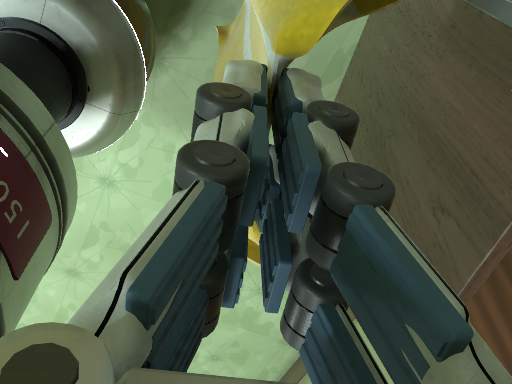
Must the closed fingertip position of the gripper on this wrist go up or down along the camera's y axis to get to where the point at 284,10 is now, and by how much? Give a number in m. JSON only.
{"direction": "up", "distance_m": 0.043}

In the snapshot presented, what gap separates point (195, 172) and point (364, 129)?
2.738ft

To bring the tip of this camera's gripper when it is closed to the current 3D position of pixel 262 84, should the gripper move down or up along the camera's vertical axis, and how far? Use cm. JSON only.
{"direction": "up", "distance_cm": 2.0}

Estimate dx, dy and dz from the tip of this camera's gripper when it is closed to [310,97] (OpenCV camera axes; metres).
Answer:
(0.013, -0.015, -0.017)

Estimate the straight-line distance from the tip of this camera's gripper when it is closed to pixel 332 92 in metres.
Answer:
1.108

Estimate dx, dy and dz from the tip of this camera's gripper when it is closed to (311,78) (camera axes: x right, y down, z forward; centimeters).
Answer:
(1.5, -2.4, -0.5)

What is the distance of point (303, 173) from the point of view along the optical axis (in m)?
0.102

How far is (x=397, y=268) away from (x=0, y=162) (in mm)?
410

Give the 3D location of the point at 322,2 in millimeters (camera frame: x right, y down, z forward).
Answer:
(19, -54, 133)

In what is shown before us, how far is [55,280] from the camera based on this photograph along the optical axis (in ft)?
5.167

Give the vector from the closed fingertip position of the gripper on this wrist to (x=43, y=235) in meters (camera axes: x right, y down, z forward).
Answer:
(-0.209, 0.054, 0.308)

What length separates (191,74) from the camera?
1.183 m

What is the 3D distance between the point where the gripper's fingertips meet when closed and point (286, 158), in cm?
2.9

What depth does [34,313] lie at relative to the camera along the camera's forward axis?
166.3 centimetres

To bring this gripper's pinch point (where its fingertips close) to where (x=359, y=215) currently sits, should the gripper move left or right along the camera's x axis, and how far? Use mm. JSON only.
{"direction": "right", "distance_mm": 18}

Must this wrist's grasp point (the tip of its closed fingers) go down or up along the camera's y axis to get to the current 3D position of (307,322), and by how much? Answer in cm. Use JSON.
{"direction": "down", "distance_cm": 4.3}

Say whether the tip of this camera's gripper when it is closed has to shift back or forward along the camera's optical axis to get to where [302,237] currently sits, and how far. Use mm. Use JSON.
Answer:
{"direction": "back", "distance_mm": 23}

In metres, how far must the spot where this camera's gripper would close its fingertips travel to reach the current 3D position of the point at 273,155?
0.011

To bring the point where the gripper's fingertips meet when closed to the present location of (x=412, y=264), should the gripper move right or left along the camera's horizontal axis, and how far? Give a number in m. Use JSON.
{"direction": "right", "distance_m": 0.024}

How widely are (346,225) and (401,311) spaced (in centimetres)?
2.1
